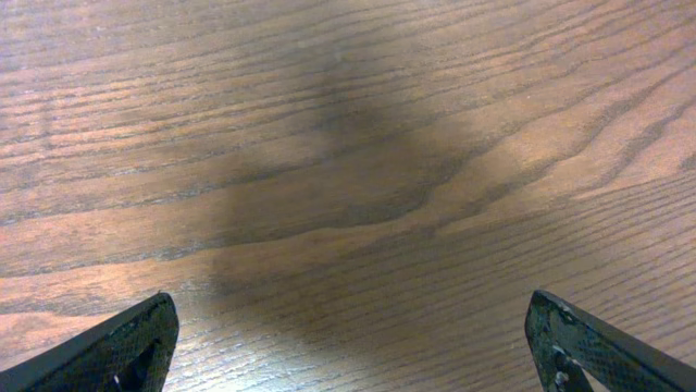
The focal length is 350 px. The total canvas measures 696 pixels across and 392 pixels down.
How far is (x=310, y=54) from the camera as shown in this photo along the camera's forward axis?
0.189 m

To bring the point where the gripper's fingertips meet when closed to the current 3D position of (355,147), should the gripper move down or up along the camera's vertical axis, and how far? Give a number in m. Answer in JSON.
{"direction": "up", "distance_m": 0.058}

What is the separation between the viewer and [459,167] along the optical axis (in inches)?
7.06

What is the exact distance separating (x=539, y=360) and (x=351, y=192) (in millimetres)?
104

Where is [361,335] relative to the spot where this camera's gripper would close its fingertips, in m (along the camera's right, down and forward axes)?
(0.008, 0.027, 0.061)

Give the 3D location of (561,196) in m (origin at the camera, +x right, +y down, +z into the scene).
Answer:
(0.111, 0.001, 0.180)

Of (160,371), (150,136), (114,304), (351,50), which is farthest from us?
(351,50)

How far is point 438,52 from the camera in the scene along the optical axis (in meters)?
0.196

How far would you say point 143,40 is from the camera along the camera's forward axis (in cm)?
18.3

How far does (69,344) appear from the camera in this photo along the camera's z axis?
6.6 centimetres

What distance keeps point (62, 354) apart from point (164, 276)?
0.318ft

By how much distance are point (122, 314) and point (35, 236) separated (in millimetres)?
116

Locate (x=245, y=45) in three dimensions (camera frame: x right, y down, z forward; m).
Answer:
(-0.053, -0.080, 0.188)

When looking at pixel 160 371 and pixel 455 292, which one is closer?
pixel 160 371

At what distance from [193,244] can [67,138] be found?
0.081 m

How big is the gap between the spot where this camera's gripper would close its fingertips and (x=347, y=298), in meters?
0.065

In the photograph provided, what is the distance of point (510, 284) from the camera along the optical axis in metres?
0.166

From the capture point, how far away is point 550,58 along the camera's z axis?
201mm

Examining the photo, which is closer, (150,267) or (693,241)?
(150,267)

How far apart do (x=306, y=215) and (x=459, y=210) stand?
7.5 cm

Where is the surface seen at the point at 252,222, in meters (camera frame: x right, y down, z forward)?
(-0.043, 0.013, 0.164)

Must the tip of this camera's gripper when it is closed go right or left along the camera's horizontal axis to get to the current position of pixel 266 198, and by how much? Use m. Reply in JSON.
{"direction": "left", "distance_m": 0.037}

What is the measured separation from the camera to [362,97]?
0.185 metres

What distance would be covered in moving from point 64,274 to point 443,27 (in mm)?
226

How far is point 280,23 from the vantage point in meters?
0.193

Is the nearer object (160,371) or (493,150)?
(160,371)

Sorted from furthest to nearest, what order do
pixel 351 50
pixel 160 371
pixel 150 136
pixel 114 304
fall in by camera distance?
pixel 351 50 > pixel 150 136 > pixel 114 304 > pixel 160 371
